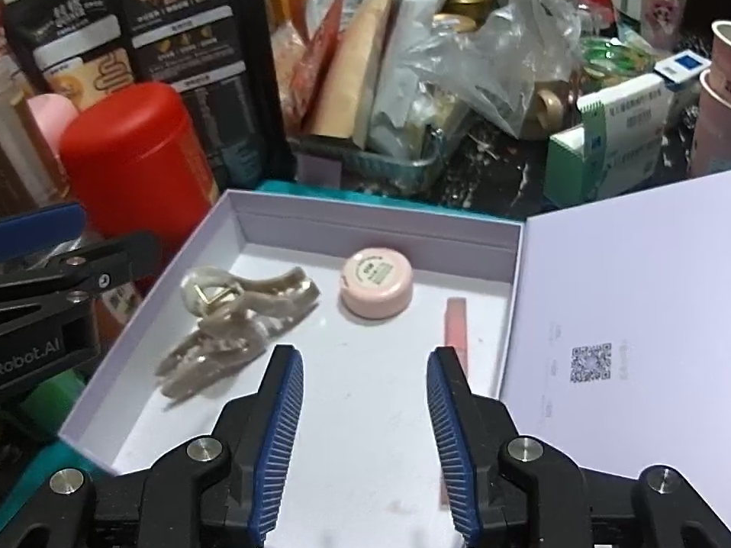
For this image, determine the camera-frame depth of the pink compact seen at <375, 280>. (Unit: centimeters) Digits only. 31.2
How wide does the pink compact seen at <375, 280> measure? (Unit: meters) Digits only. 0.048
